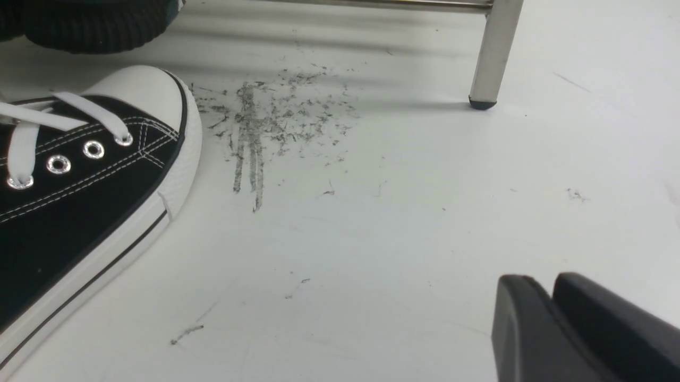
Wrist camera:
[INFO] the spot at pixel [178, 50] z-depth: 0.438 m
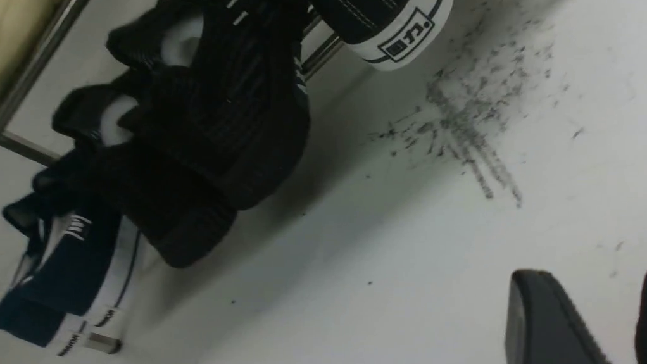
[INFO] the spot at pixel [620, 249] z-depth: 0.250 m
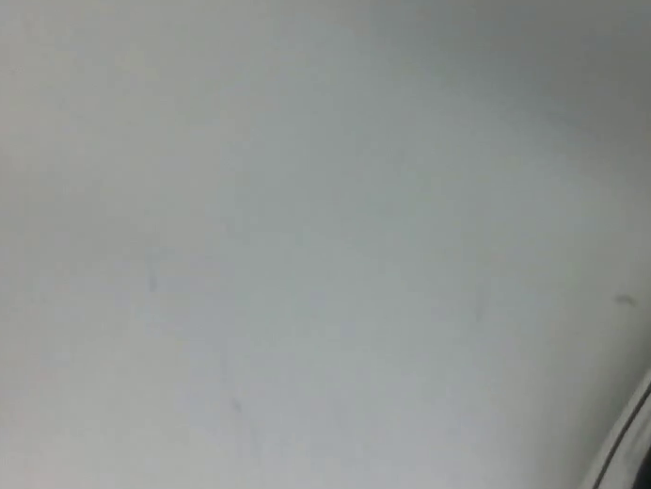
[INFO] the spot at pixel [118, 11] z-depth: 0.182 m
